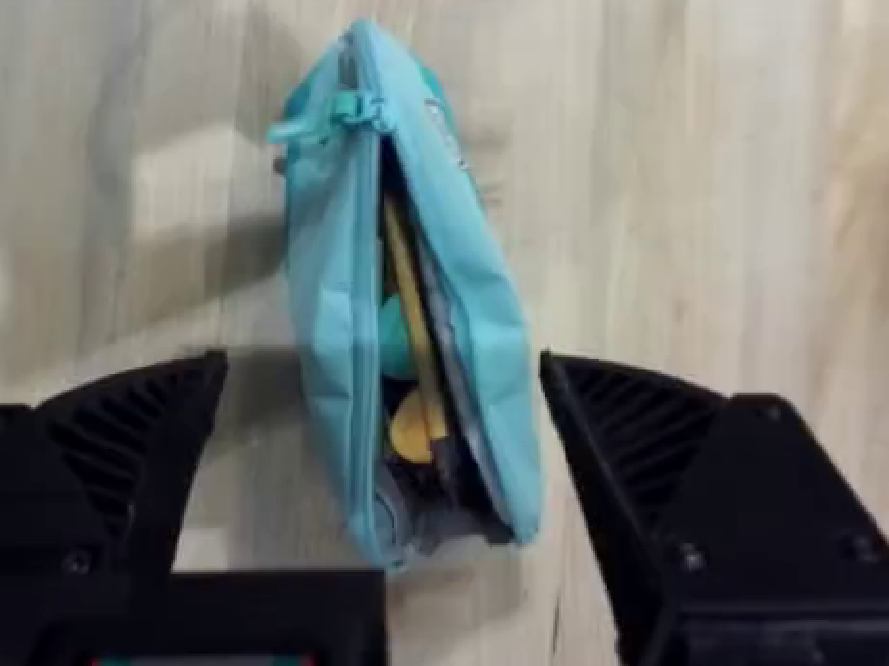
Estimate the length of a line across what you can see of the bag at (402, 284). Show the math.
Actual size ≈ 22.5 cm
Endpoints: (357, 22), (446, 538)
Size in the image = √((446 - 357)² + (538 - 22)²) = 524 px
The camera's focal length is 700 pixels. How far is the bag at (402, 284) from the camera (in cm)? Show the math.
Distance from the camera = focal length × actual size / size in the image = 700 × 22.5 / 524 = 30.1 cm
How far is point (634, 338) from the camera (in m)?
0.368
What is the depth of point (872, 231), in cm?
38.6
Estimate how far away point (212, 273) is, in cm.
34.2
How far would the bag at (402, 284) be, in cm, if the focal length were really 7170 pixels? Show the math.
Distance from the camera = focal length × actual size / size in the image = 7170 × 22.5 / 524 = 307.9 cm
